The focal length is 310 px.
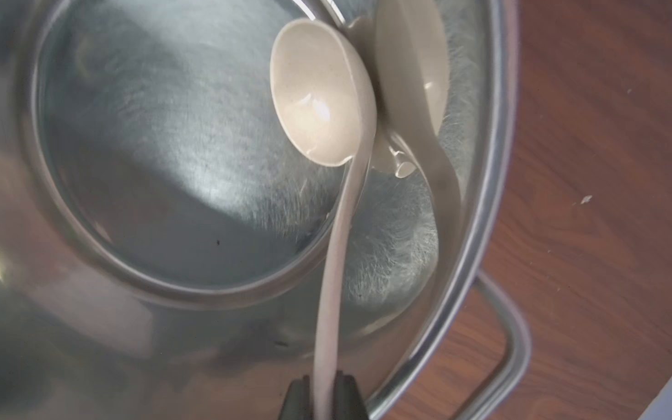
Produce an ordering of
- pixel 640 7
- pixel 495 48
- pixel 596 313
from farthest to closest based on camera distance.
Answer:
pixel 596 313
pixel 640 7
pixel 495 48

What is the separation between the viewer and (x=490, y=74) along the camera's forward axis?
0.10m

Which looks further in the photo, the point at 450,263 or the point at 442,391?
the point at 442,391

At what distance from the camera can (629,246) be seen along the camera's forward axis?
0.32 m

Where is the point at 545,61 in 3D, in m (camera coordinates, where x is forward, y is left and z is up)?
(0.277, -0.171, 0.115)

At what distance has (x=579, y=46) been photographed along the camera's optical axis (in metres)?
0.28

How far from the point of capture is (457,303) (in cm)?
10.9

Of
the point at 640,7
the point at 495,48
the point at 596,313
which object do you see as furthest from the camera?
the point at 596,313

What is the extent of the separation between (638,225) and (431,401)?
254 millimetres

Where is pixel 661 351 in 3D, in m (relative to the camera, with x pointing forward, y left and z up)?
(0.352, -0.341, -0.140)

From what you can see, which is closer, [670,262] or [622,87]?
[622,87]

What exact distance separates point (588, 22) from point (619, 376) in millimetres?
333

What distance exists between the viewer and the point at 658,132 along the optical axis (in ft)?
1.00

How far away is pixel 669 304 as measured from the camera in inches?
13.50

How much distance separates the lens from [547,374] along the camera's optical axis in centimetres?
33.8

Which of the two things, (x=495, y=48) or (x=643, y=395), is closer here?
(x=495, y=48)

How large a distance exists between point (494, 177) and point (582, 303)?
311 millimetres

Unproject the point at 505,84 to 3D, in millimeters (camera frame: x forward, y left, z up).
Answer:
(99, -50, 35)

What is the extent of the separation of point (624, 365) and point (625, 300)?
0.07 metres

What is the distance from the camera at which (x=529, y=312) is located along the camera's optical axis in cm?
32.0

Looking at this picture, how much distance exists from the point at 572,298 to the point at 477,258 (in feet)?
0.96

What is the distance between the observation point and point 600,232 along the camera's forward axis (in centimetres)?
31.6
